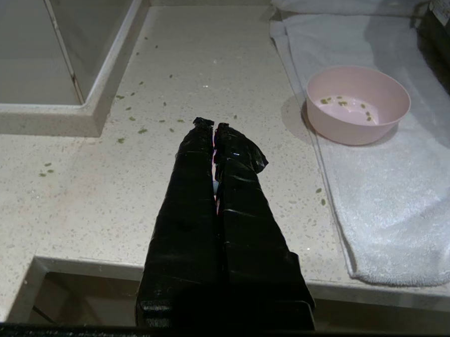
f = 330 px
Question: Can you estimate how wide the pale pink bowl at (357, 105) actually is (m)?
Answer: 0.122 meters

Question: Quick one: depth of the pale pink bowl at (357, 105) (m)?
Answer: 0.452 meters

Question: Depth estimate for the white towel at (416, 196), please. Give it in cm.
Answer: 35.5 centimeters

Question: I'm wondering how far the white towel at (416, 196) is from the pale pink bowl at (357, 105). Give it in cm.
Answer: 15.1 centimeters

